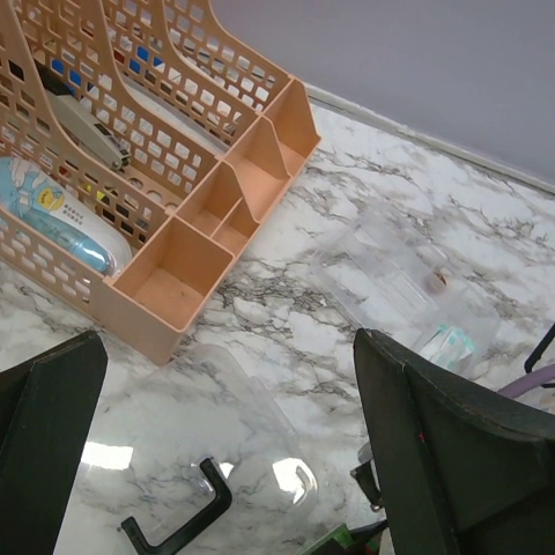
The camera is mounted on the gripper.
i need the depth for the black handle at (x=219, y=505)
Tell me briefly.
Approximately 13.5 in.
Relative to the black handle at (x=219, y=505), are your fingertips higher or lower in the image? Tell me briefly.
In the image, the fingertips appear higher than the black handle at (x=219, y=505).
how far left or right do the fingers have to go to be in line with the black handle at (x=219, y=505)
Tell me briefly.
For the black handle at (x=219, y=505): 0.7 in to the left.
